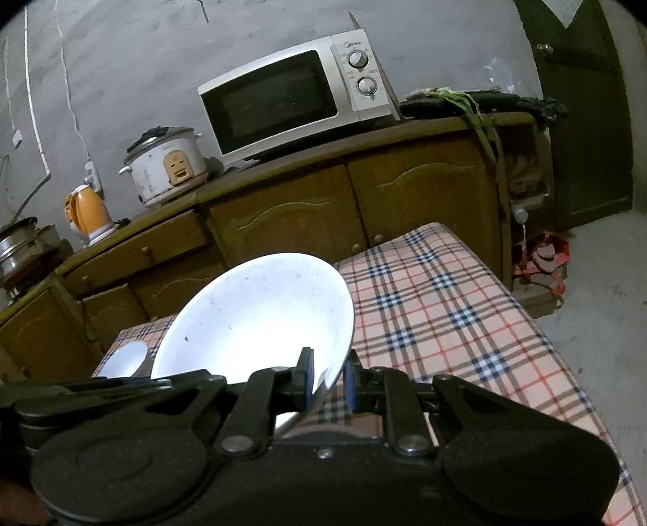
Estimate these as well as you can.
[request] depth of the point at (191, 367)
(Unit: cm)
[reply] About 18.8 centimeters.
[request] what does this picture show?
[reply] it shows a black gripper at a white bowl on a plaid-covered table, with wooden cabinets and kitchen appliances behind it.
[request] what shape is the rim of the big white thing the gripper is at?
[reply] its rim is round, looking like an oval from this angle.
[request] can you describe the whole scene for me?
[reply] a black gripper is at a white bowl on a table covered with a plaid cloth. behind it, a long wooden cabinet runs along a plain grey wall with a microwave, a white cooker and an orange kettle on top. there's a dark door over on the right and a bare floor below it.
